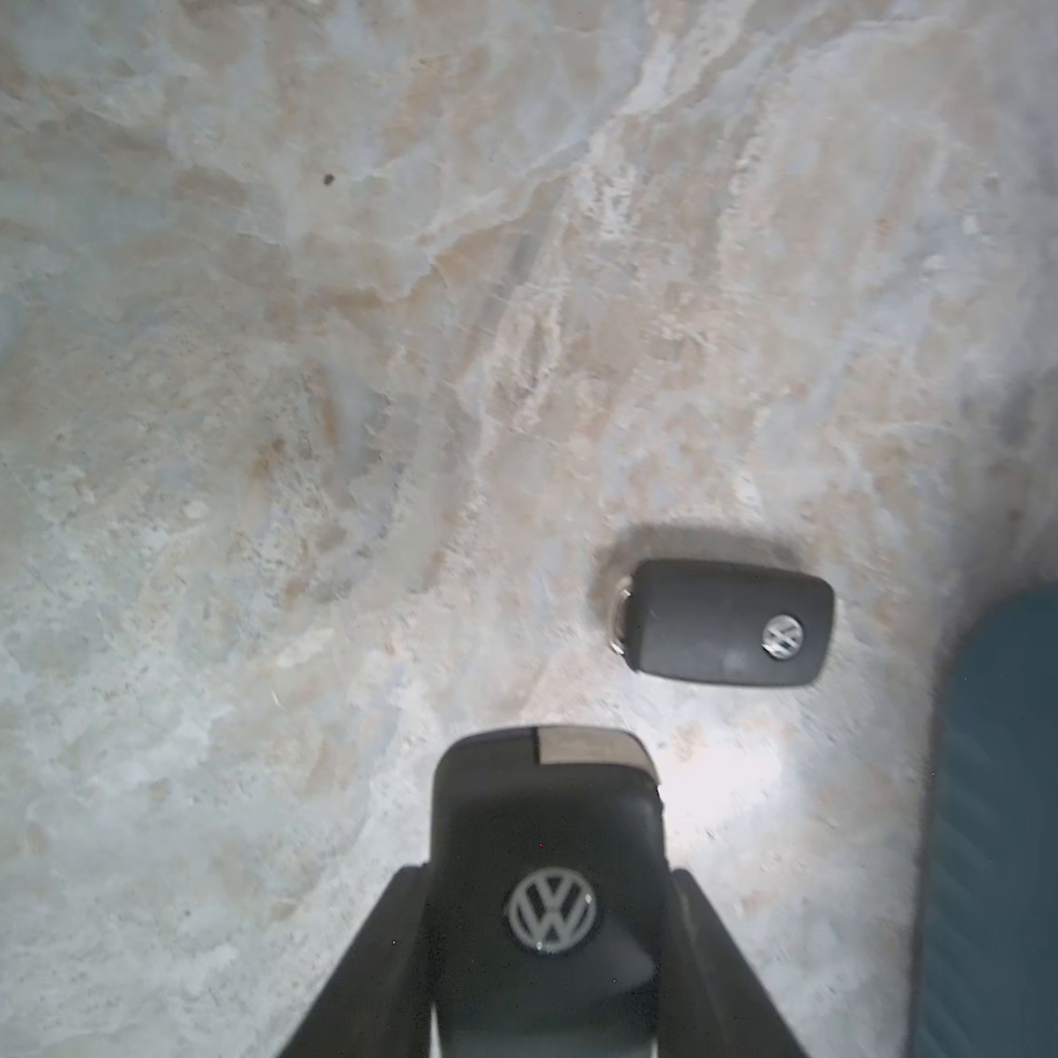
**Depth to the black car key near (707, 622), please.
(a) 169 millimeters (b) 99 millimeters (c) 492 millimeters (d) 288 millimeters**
a

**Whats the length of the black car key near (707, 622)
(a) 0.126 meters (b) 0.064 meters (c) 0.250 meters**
b

